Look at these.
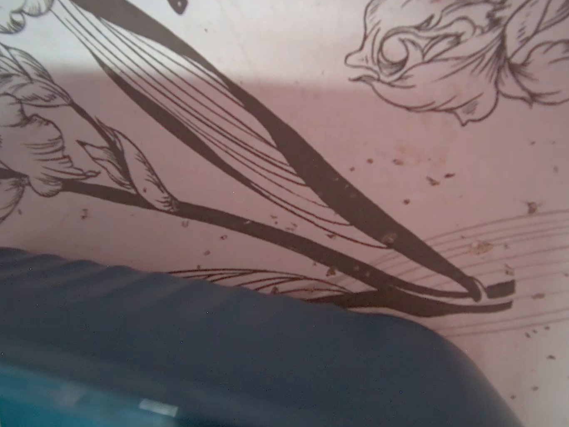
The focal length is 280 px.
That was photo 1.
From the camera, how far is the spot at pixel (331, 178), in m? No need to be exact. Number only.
0.10
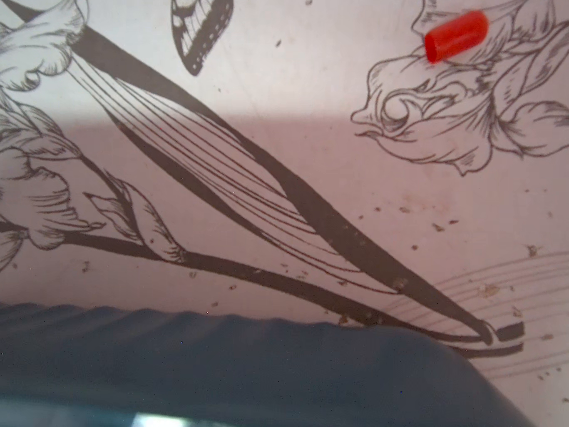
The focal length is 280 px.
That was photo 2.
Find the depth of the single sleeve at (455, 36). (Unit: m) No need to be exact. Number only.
0.08
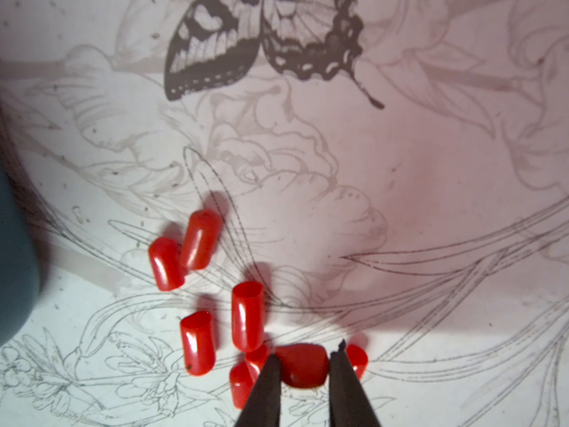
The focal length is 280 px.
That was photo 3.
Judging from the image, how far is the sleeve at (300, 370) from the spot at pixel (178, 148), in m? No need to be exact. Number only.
0.08
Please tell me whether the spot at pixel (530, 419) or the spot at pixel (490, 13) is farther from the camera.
spot at pixel (530, 419)
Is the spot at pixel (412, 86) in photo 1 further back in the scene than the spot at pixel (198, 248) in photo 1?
Nope
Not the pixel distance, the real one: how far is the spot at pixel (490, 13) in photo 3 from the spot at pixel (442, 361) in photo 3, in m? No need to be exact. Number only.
0.11
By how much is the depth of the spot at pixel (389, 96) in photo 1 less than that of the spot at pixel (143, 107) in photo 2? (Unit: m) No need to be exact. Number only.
0.02
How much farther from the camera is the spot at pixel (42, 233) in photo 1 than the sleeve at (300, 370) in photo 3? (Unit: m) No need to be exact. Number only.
0.04
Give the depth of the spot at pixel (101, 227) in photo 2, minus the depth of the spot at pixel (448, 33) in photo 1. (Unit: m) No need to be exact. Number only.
0.03
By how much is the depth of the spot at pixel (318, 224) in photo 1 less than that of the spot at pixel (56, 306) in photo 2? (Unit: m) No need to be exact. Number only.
0.02
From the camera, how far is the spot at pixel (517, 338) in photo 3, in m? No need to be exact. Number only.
0.09
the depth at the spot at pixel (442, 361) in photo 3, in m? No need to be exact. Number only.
0.10
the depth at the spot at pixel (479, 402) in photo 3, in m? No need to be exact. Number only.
0.11
